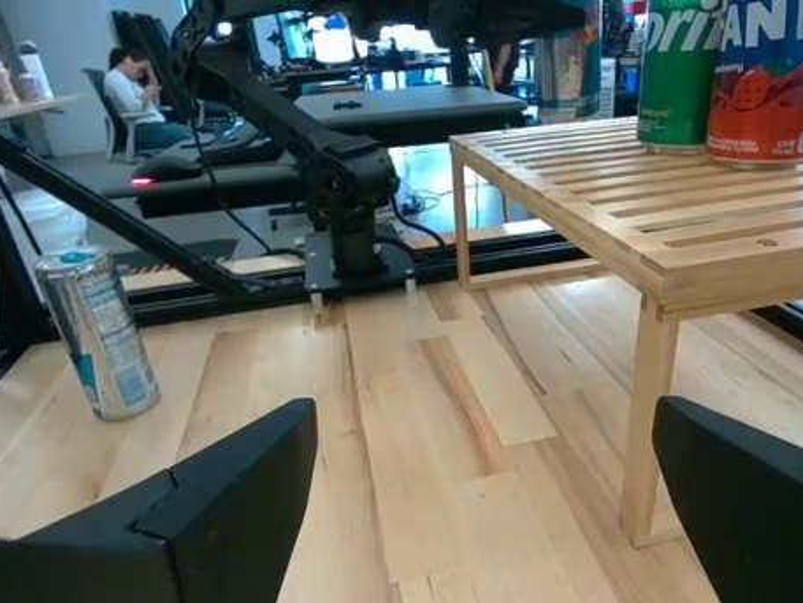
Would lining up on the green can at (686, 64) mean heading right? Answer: Yes
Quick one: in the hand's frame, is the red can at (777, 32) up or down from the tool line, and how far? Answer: Up by 97 mm
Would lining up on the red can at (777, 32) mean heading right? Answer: Yes
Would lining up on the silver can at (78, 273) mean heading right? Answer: No
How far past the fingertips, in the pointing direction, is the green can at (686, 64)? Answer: 337 mm
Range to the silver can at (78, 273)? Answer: 408 mm
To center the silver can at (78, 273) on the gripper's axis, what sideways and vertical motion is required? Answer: Left by 270 mm / down by 56 mm
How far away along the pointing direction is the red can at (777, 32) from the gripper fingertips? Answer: 270 mm
